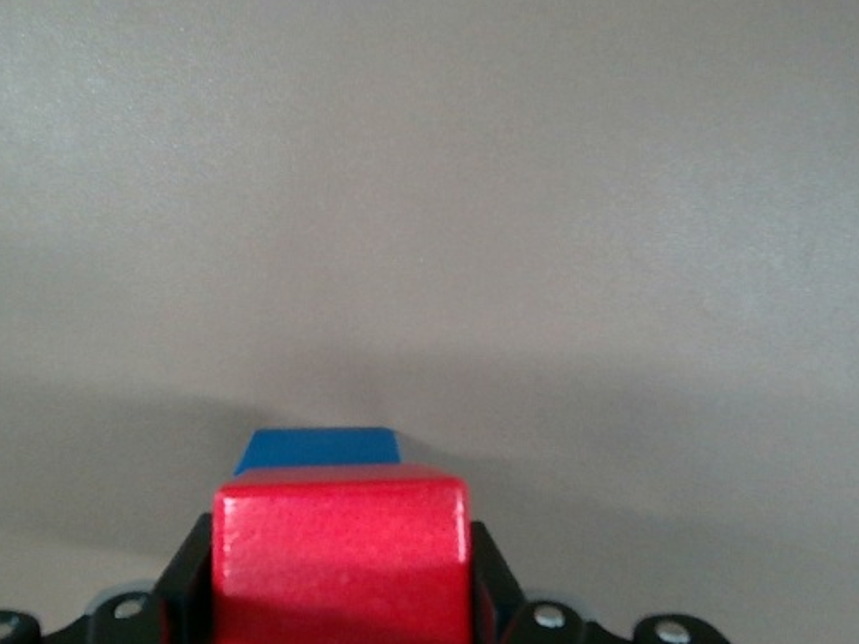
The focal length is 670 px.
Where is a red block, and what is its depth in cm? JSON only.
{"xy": [342, 562], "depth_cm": 13.2}
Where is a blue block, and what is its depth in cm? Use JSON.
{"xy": [274, 447], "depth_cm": 21.3}
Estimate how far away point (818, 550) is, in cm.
25.4
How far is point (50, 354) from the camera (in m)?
0.227
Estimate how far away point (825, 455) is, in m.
0.250
